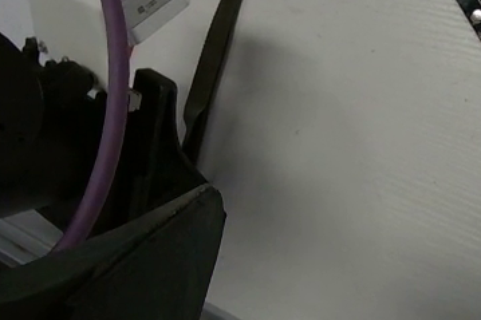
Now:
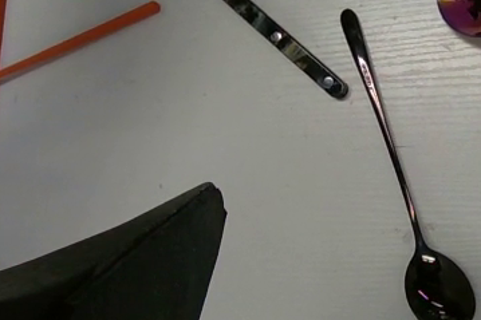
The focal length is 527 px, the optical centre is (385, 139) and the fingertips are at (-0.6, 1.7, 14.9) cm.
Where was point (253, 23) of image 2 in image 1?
out of view
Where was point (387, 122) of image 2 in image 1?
out of view
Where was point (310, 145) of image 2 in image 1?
[474, 148]
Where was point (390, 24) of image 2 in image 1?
out of view
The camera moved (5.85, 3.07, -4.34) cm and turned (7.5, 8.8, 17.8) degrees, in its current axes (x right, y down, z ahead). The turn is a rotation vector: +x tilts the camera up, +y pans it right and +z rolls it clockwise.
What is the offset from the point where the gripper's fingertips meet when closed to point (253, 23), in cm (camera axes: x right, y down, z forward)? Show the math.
Same point in image 1: out of view, so can't triangulate
Depth by eye ≈ 34.1 cm
Right of the camera = (x − centre x) × depth ÷ focal length = (253 − 385) × 34.1 ÷ 527 = -8.5 cm
Down from the camera = (y − centre y) × depth ÷ focal length = (23 − 139) × 34.1 ÷ 527 = -7.5 cm
Offset = (right, down, depth) − fingertips = (-8.5, -7.5, 34.1) − (-0.6, 1.7, 14.9) = (-7.9, -9.2, 19.2) cm
Between the fingers? no
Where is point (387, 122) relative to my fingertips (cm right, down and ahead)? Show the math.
Same point in image 1: out of view, so can't triangulate
Depth by eye ≈ 32.6 cm
Right of the camera = (x − centre x) × depth ÷ focal length = (387 − 385) × 32.6 ÷ 527 = 0.1 cm
Down from the camera = (y − centre y) × depth ÷ focal length = (122 − 139) × 32.6 ÷ 527 = -1.1 cm
Offset = (right, down, depth) − fingertips = (0.1, -1.1, 32.6) − (-0.6, 1.7, 14.9) = (0.7, -2.8, 17.7) cm
Between the fingers? no
